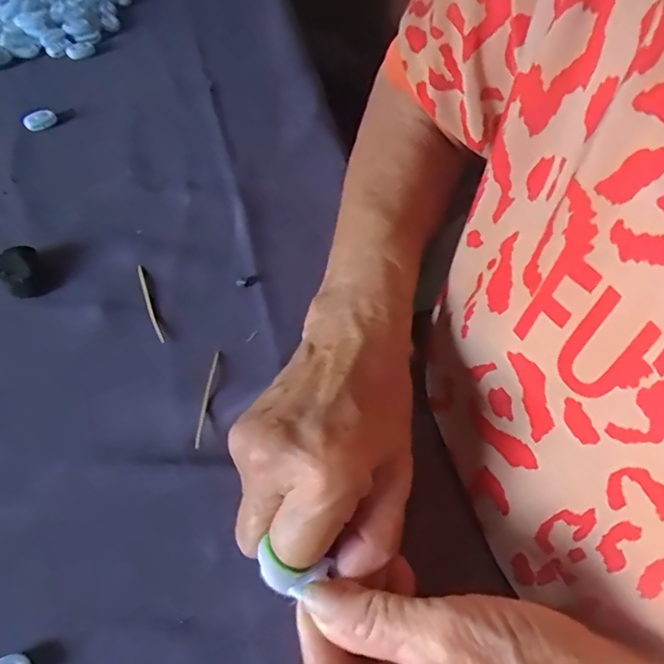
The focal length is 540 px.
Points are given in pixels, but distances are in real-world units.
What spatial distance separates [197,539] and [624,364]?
19.0cm

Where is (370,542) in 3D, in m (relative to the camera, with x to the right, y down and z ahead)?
(0.015, 0.083, 0.214)

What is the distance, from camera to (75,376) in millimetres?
289

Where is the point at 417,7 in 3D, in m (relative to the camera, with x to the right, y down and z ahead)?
(0.044, -0.168, 0.281)

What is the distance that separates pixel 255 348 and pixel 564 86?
19.9cm

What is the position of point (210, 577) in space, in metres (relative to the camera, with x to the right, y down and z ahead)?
(-0.053, 0.108, 0.238)

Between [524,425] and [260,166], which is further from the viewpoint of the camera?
[260,166]

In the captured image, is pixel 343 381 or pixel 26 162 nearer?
pixel 343 381

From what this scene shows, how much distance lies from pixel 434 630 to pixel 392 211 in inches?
7.16

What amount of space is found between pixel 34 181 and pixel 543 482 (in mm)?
365

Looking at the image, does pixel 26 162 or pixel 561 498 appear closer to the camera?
pixel 561 498

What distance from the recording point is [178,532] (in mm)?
247

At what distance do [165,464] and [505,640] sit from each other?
16.8 cm

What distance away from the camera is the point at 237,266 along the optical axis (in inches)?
13.40

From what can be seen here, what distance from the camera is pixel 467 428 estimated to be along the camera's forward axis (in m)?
0.27

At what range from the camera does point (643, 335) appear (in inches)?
6.79

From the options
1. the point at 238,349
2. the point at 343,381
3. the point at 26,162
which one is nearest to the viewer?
the point at 343,381

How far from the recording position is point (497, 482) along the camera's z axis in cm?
25.5

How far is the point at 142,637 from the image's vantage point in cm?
22.6

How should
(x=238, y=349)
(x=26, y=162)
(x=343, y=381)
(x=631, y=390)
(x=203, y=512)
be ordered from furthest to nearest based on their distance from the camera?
(x=26, y=162) > (x=238, y=349) > (x=203, y=512) > (x=343, y=381) > (x=631, y=390)

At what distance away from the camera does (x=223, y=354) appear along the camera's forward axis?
0.31m

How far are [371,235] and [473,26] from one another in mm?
101

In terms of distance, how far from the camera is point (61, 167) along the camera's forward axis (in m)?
0.38
